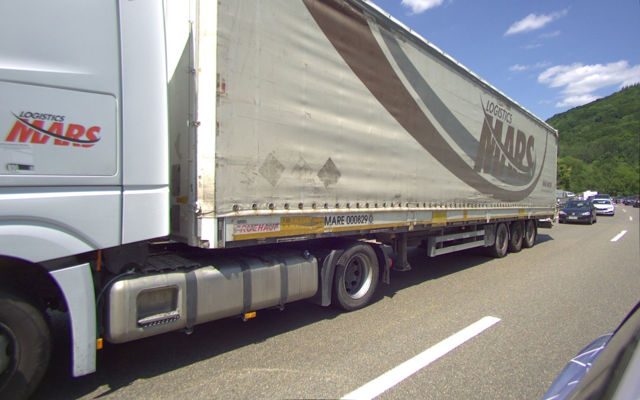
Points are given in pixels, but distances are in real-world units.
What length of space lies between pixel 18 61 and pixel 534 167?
11525 mm

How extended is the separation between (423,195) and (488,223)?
329 centimetres

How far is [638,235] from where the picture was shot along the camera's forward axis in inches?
533

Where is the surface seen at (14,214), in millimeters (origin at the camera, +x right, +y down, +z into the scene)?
(-1939, 114, 2126)

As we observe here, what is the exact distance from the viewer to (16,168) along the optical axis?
2121 mm

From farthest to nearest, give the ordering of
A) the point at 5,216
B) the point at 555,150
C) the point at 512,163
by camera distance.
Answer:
the point at 555,150, the point at 512,163, the point at 5,216

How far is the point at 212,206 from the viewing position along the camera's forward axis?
3.17 m

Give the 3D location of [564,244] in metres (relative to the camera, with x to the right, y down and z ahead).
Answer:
(8.01, 1.50, 10.65)

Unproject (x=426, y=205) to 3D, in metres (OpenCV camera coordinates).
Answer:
(1.86, 0.16, 5.56)

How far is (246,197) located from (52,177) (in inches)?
58.1

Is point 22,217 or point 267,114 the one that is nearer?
point 22,217

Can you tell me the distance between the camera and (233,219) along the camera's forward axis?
312 cm

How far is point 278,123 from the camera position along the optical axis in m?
3.48

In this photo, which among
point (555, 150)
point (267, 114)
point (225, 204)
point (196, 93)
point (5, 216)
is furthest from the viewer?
point (555, 150)

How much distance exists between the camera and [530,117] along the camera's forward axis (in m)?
9.60

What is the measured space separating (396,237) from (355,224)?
6.70 ft

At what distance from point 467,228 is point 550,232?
9090mm

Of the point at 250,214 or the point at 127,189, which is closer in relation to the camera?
the point at 127,189

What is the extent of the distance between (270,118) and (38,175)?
1.93m

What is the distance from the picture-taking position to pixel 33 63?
7.29 ft

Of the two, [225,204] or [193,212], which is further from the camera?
[193,212]

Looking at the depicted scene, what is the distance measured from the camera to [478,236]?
24.0 ft

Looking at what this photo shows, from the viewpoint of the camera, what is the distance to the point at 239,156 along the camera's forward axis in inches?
125
